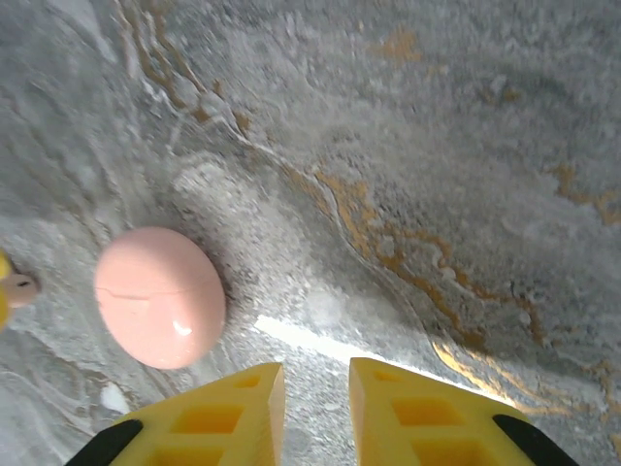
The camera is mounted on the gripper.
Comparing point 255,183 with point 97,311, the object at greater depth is point 97,311.
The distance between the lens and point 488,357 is 9.8 cm.
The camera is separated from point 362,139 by 9.8 cm.
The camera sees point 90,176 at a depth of 14.6 cm.
